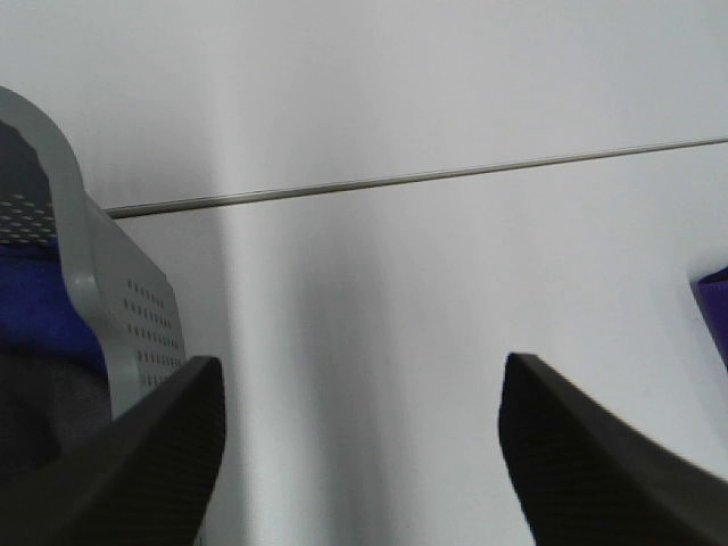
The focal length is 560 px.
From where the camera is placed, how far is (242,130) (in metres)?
0.401

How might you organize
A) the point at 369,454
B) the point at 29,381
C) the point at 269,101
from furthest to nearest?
the point at 269,101 → the point at 369,454 → the point at 29,381

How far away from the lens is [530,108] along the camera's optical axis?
0.421 m

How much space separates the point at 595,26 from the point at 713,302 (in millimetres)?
225

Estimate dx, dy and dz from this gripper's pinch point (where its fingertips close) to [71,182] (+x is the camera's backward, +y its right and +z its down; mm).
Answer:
(-63, -94, -53)

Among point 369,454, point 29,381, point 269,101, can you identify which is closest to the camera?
point 29,381

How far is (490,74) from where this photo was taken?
42.6cm

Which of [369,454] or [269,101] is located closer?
[369,454]

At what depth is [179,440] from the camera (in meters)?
0.093

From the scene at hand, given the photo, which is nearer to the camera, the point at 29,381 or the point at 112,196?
the point at 29,381

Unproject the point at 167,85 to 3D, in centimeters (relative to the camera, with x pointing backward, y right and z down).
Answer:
(-40.4, -13.9, -11.6)

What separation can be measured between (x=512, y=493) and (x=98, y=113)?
37.4 cm

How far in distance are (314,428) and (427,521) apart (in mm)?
88

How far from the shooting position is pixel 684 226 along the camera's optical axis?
0.406 metres

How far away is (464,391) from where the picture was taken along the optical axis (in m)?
0.367

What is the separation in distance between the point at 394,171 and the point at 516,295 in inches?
4.79

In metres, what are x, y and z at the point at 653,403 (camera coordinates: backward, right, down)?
(-0.373, 0.192, 0.102)

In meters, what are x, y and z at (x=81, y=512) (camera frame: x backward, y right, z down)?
(-0.065, -0.032, 0.030)

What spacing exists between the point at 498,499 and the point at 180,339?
221 millimetres

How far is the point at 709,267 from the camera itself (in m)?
0.400

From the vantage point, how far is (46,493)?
0.229 ft

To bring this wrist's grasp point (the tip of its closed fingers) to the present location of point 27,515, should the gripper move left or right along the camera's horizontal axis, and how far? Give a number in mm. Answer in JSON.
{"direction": "left", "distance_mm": 38}

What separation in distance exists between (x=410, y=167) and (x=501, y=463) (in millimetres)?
206

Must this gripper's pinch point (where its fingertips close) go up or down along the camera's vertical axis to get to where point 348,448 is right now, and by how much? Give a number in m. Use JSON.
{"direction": "down", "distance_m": 0.094}

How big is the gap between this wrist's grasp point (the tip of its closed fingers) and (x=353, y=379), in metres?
0.249

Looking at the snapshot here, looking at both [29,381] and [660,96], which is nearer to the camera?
[29,381]

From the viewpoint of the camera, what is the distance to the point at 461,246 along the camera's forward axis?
0.392m
